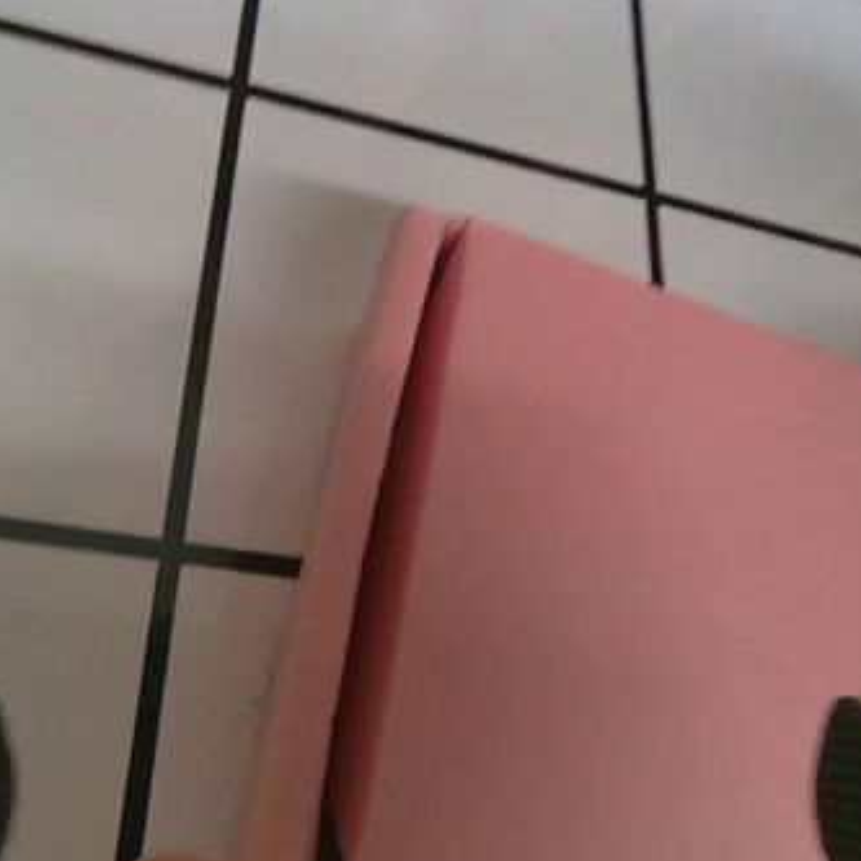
The box at (689,598) lies ahead of the gripper tips, along the gripper axis, by 6 cm.
The lateral shift required before the jaws line up with the box at (689,598) is 4 cm right.
